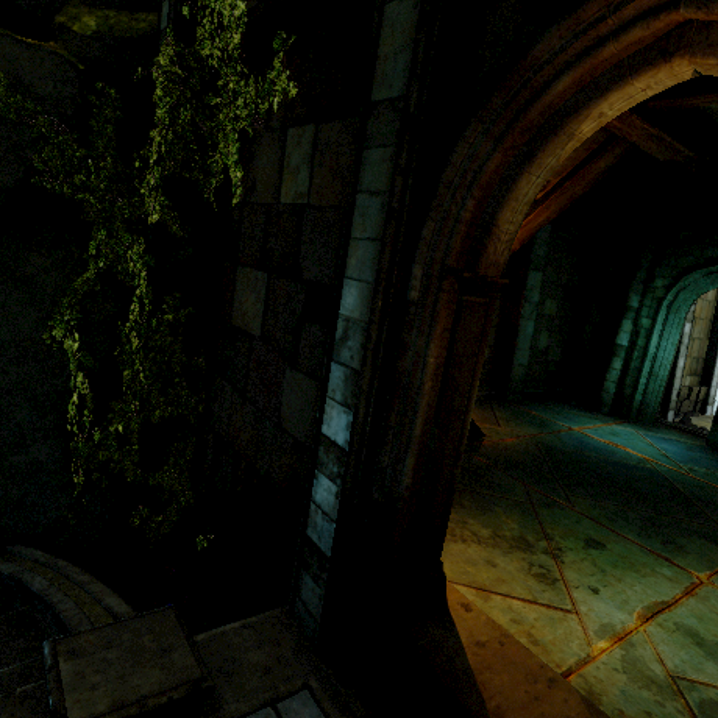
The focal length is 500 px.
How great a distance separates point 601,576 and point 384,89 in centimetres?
558

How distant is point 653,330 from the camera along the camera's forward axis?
12.9 m

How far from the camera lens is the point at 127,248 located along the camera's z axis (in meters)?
7.18

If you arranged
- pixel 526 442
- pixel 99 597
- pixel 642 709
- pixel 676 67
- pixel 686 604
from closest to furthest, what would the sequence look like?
pixel 676 67, pixel 642 709, pixel 99 597, pixel 686 604, pixel 526 442

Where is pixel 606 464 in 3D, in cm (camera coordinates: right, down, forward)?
(483, 206, 957)

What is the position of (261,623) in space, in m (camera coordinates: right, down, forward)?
(-0.87, 2.38, 4.46)

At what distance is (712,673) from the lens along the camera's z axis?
440 cm

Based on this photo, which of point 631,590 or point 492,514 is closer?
point 631,590

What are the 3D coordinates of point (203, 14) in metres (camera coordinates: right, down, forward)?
(-1.90, -4.23, 6.28)

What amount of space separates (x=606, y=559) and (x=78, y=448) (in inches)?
267

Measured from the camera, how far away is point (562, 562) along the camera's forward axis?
5.86 metres

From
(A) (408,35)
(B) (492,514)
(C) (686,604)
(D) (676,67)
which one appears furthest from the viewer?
(B) (492,514)

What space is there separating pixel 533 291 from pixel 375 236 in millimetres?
10476

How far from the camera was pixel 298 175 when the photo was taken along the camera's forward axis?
506cm

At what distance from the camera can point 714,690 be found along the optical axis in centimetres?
420

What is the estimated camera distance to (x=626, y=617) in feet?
16.5

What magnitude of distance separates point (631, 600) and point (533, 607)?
1.27 meters

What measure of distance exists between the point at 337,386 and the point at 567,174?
11.1ft

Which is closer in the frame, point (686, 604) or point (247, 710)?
point (247, 710)

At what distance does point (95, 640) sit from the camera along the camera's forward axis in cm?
357

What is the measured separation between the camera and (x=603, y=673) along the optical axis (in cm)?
421

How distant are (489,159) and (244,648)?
13.7 feet

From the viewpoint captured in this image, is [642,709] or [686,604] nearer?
[642,709]
